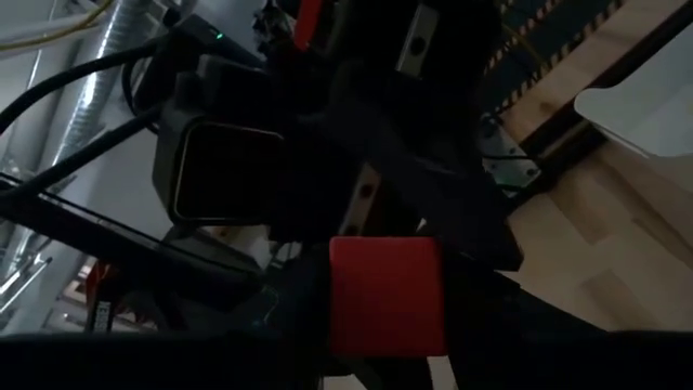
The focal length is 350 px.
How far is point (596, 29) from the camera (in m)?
0.51
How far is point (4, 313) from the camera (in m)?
4.09
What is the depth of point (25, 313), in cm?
415.7
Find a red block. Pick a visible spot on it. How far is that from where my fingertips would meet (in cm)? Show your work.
Where the fingertips would meet: at (384, 257), depth: about 10.9 cm
Red block: at (386, 269), depth: about 9.3 cm
Ahead = object depth - fingertip depth = 9.3 - 10.9 = -1.6 cm
Right of the fingertips: about -0.1 cm
Down from the fingertips: about 0.0 cm
Total distance = sqrt(ahead^2 + right^2 + down^2) = sqrt((-1.6)^2 + (-0.1)^2 + 0.0^2) = 1.6 cm
